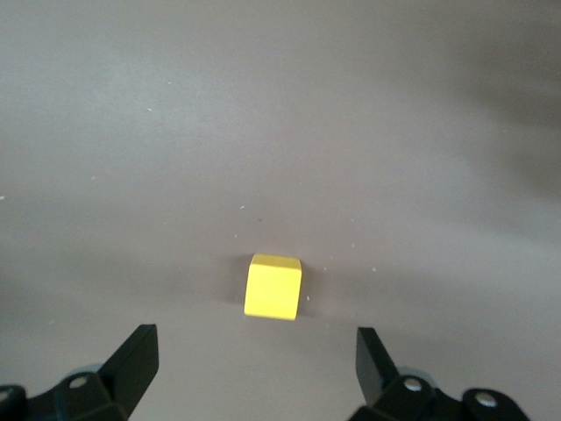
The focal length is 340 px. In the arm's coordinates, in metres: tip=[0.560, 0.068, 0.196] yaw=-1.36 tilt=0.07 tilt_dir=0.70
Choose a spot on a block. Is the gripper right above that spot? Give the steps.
Block: at (273, 286)
Where the gripper would land: (275, 267)
Error right in the picture ≈ -0.002 m
Error up in the picture ≈ -0.018 m
Picture right, in the arm's axes = (cos(yaw), sin(yaw)) = (cos(-1.36), sin(-1.36)) = (0.209, -0.978)
Picture up, in the arm's axes = (-sin(yaw), cos(yaw)) = (0.978, 0.209)
Move = error right × picture right + error up × picture up = -0.002 × (0.209, -0.978) + (-0.018) × (0.978, 0.209) = (-0.018, -0.002) m
Target = tip + move = (0.560, 0.068) + (-0.018, -0.002) = (0.542, 0.066) m
Length of the move = √((-0.018)² + (-0.002)²) = 0.018 m
Lined up (within 0.02 m)? 0.018 < 0.02, so yes
